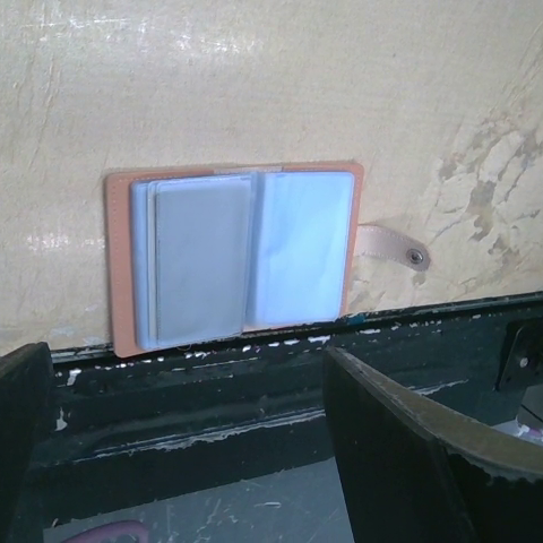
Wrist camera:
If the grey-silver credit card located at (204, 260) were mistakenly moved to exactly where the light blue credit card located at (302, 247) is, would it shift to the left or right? Right
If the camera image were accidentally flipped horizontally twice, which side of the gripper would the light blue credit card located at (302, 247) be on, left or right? Right
